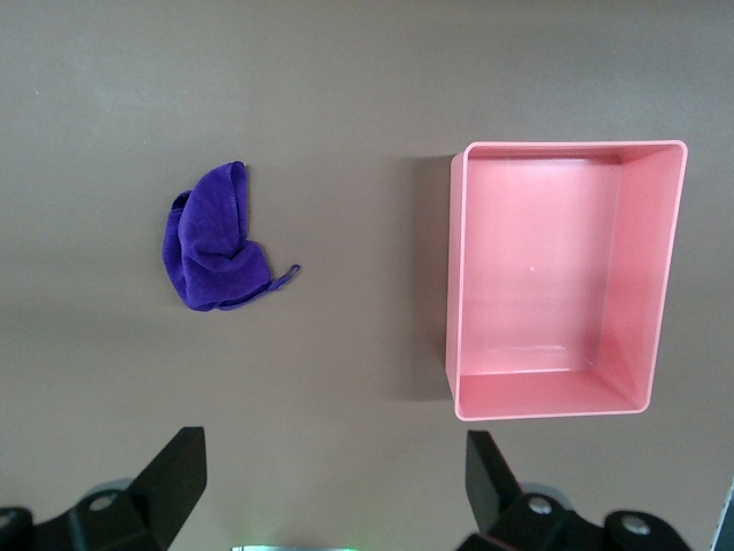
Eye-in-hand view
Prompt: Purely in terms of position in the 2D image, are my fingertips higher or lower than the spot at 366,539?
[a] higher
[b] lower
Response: a

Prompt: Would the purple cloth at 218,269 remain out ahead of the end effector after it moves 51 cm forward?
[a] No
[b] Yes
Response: a

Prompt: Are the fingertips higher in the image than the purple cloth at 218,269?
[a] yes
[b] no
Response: b

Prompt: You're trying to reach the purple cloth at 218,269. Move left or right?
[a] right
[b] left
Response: b

